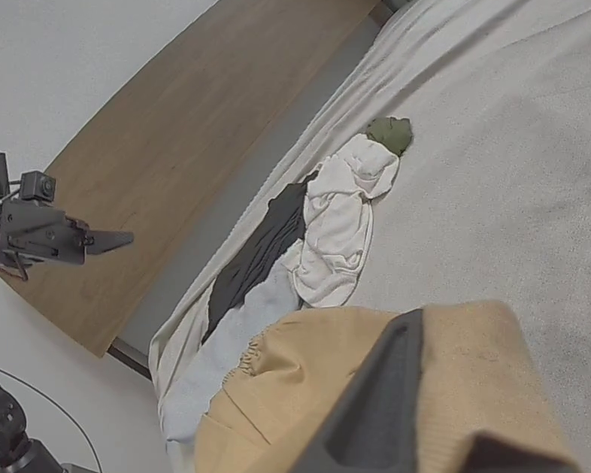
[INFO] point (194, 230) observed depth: 114.6 cm
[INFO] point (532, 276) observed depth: 24.8 cm
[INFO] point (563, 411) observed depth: 18.4 cm
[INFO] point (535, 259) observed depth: 25.2 cm
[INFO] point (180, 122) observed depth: 109.8 cm
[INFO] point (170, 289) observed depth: 113.6 cm
